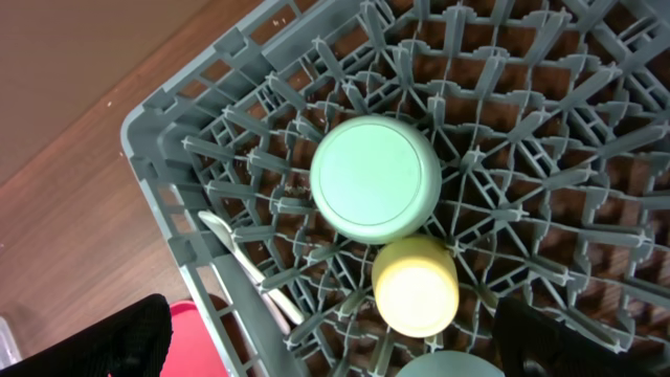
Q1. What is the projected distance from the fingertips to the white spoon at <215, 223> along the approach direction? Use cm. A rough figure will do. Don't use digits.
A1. Twenty-three centimetres.

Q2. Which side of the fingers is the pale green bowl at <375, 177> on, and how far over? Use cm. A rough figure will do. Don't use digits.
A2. Right by three centimetres.

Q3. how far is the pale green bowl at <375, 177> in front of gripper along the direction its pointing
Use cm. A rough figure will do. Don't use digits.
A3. Eighteen centimetres.

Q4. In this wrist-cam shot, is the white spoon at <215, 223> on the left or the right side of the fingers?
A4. Left.

